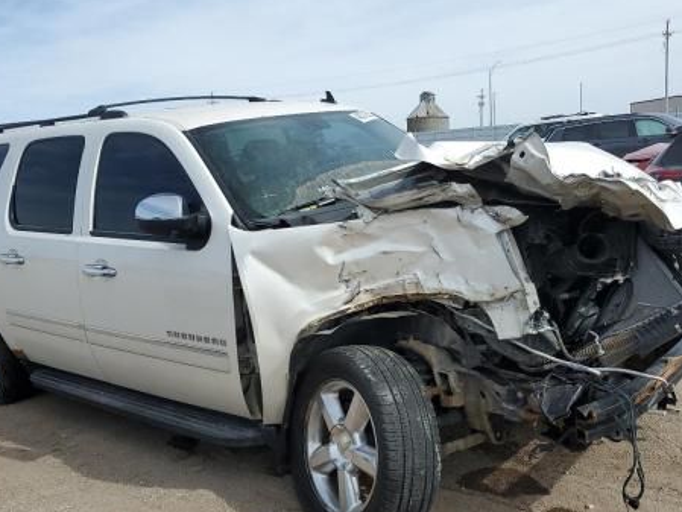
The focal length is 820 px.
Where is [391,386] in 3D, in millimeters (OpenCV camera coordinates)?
(211, 550, 3428)

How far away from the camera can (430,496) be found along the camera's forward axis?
3.36 metres

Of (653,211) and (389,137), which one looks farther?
(389,137)

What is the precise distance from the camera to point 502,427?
3753 mm

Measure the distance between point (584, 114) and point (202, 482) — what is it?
13.9 meters

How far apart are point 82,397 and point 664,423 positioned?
3491 millimetres

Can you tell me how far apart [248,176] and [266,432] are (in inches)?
51.0

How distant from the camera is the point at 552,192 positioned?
353cm

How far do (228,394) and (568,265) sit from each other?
1804mm

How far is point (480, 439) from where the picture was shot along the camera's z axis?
12.5 ft

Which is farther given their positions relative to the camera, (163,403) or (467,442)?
(163,403)

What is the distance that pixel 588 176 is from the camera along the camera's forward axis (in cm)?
345

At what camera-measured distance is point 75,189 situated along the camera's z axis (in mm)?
4972

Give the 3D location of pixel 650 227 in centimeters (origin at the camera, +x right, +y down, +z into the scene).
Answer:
(148, -14, 392)

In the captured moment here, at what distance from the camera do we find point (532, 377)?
3.47 metres

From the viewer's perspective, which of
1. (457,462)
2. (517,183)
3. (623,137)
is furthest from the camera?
(623,137)

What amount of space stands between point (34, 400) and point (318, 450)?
10.9ft

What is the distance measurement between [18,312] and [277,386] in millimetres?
2469

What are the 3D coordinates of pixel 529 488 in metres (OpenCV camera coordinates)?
(0.93, 1.14, 3.99)

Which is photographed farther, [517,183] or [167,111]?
[167,111]

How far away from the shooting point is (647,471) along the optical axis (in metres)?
4.08

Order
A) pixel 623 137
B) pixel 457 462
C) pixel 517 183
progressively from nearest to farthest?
pixel 517 183 → pixel 457 462 → pixel 623 137

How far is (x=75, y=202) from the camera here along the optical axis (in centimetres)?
494
